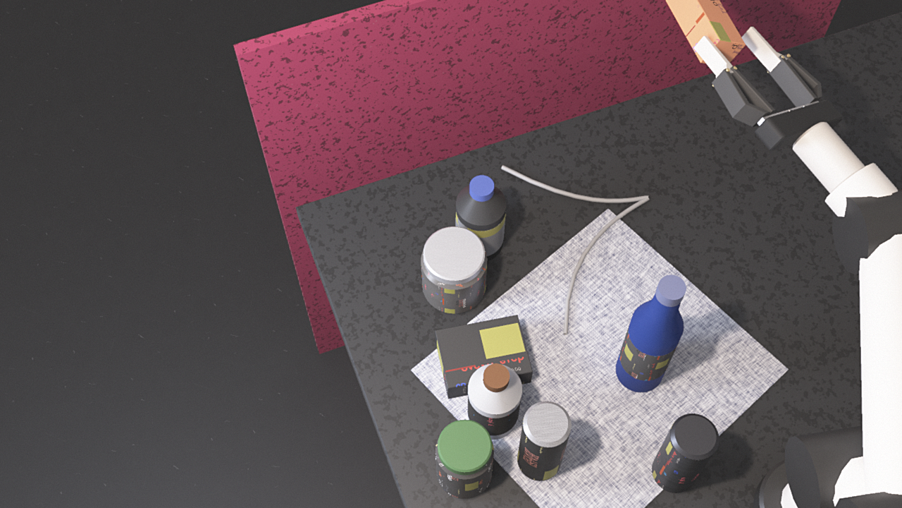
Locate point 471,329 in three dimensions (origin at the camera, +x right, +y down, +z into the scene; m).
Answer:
(0.025, 0.093, 1.337)

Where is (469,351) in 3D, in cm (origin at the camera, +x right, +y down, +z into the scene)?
(2.3, 12.0, 132.2)

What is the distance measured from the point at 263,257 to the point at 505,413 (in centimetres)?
131.7

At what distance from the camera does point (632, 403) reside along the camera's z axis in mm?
1329

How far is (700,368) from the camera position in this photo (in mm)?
1350

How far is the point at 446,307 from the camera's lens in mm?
1369

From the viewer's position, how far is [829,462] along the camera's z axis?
1.08m

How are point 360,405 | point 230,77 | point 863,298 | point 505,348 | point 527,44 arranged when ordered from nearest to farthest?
point 863,298 < point 505,348 < point 527,44 < point 360,405 < point 230,77

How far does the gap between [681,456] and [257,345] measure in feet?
4.44

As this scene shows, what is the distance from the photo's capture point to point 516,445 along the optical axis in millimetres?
1303

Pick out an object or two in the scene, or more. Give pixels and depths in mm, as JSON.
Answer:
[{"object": "bottle", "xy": [483, 213], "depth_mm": 1332}]

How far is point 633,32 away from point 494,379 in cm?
77.2

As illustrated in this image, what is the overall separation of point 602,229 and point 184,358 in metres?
1.21

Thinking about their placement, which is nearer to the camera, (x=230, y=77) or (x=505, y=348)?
(x=505, y=348)

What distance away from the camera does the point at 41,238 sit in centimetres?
246.9

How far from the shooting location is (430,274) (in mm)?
1323

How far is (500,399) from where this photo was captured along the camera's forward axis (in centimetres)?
122.1

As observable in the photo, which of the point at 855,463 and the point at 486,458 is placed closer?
the point at 855,463
